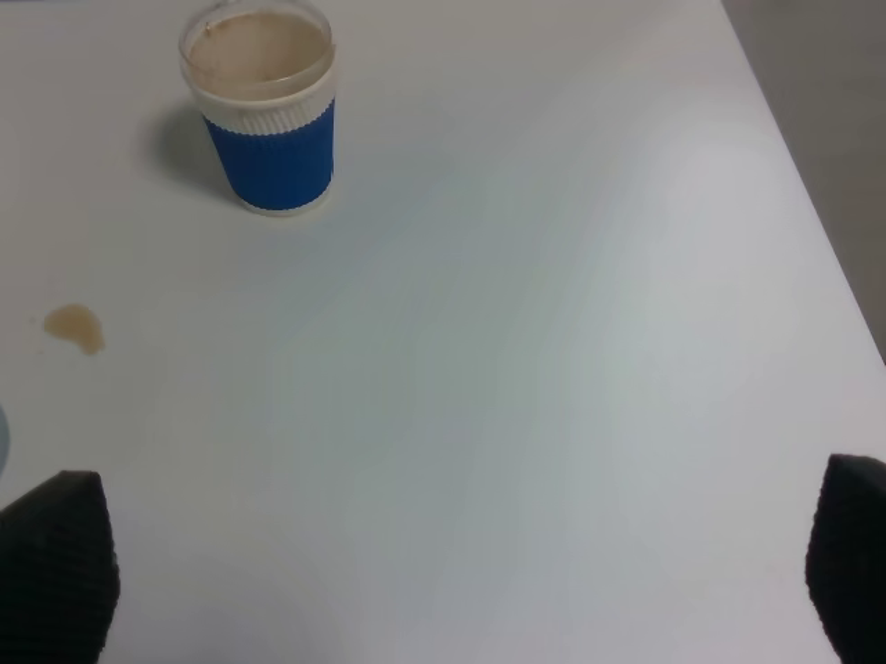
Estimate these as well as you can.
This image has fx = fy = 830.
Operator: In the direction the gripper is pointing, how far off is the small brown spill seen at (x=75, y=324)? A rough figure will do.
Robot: 28 cm
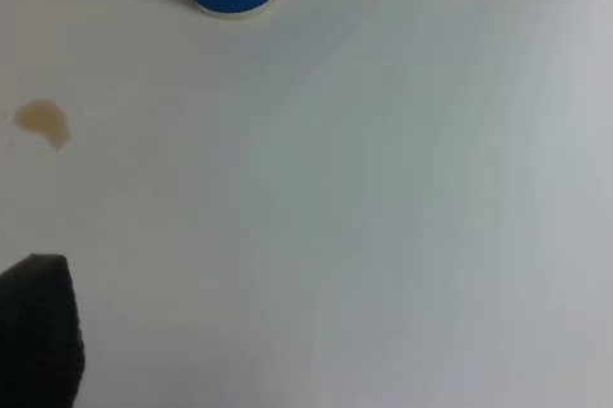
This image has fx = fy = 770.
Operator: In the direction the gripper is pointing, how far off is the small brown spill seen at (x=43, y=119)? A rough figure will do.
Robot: 28 cm
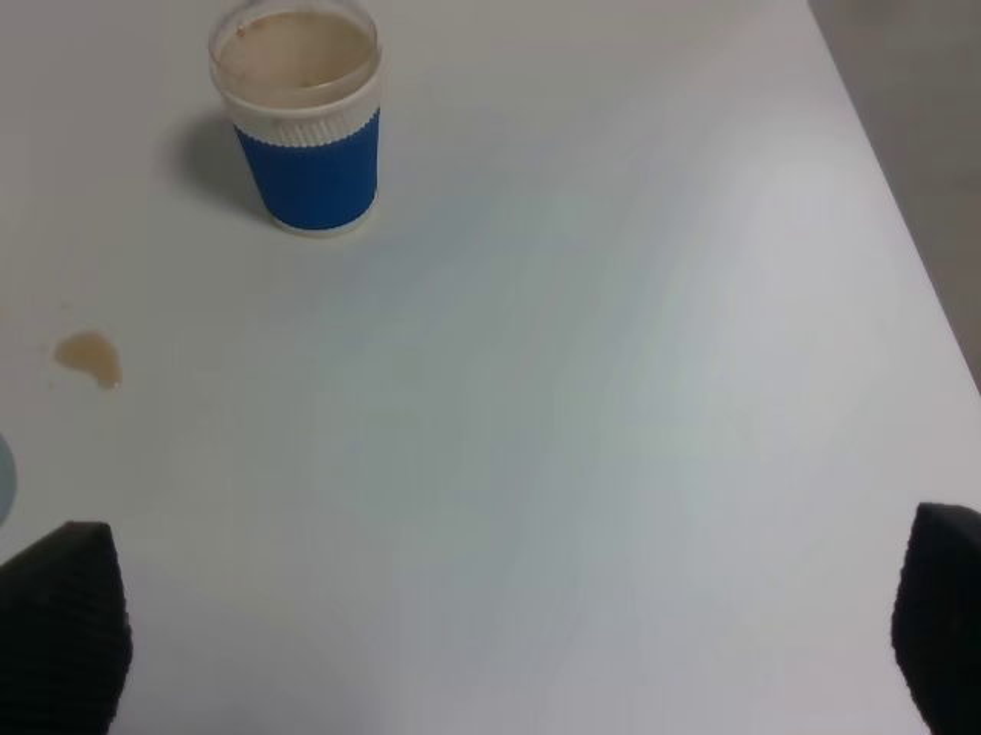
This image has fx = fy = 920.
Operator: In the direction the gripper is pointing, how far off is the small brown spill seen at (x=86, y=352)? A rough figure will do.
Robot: 29 cm
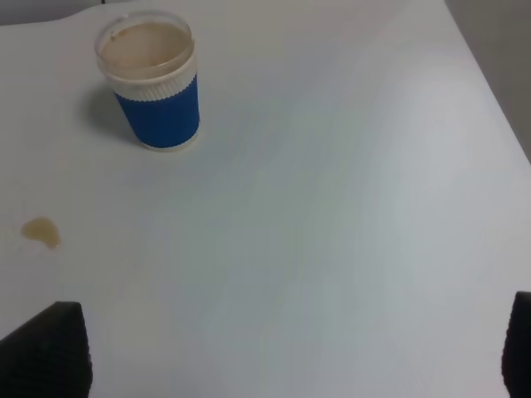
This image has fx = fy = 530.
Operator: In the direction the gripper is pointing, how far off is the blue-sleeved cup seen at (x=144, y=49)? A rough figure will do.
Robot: 36 cm
